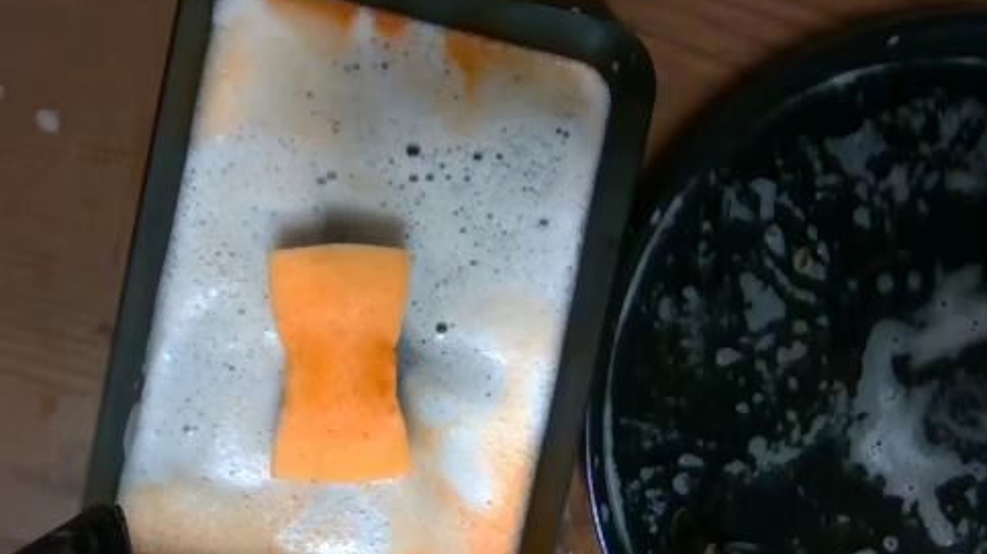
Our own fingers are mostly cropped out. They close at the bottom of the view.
Is the orange sponge near column 342, row 364 still farther away than 20 centimetres along the line the tool tip is pointing?
No.
What's the horizontal offset of the rectangular orange-stained tray near column 614, row 246 from the tool tip in this view?
Right by 9.6 centimetres.
How far back from the lens is the rectangular orange-stained tray near column 614, row 246?
29.1 centimetres.
Does the black tray near column 820, row 348 lie left or right of the jaws?
Right.
What's the approach distance from the fingertips to the black tray near column 820, row 348?
19.7 centimetres.
How far apart sideways are the gripper tips and the orange sponge near column 342, row 364, and in what direction?
Left by 2.1 centimetres.
